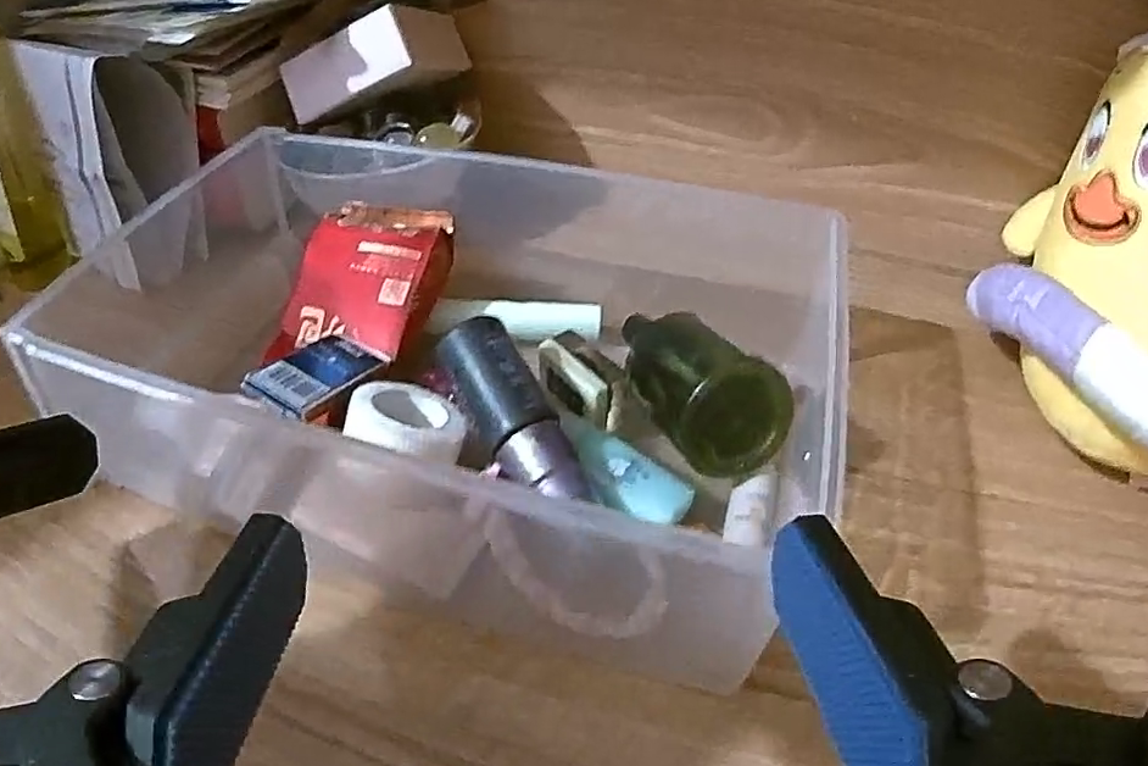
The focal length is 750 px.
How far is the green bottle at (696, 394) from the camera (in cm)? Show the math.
Real size ≈ 3.5 cm
Edge pixels: (669, 438), (730, 343)
Apparent size = √((730 − 669)² + (438 − 343)²) = 113 px
Distance = focal length × real size / apparent size = 750 × 3.5 / 113 = 23.2 cm
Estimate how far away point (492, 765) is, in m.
0.182
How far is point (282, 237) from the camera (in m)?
0.353
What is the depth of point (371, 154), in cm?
31.1
